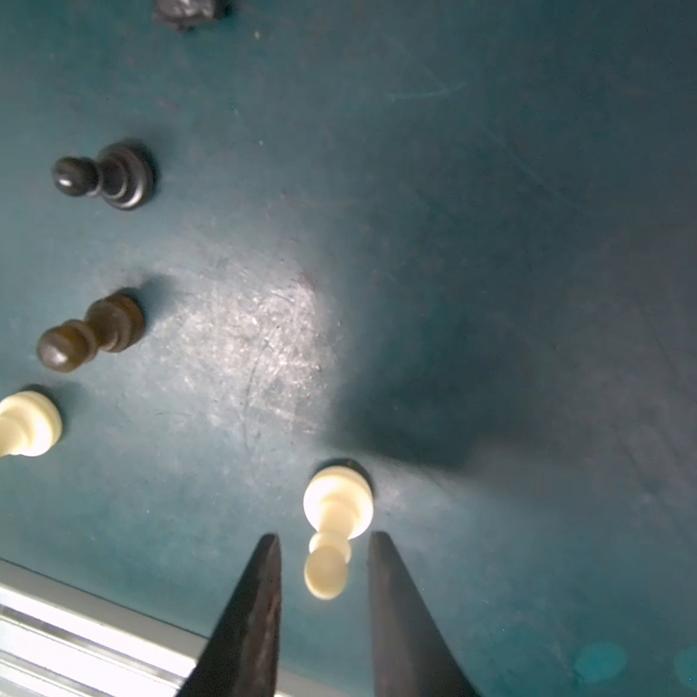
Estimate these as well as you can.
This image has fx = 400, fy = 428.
Suppose the white pawn seen at (27, 419) gets bumped rightward in the photo. Does that move it toward the centre?
Answer: yes
I want to add a text label beside the white pawn seen at (27, 419) on its side away from the gripper. Should it go to the right or left of the white pawn seen at (27, 419)?
Answer: left
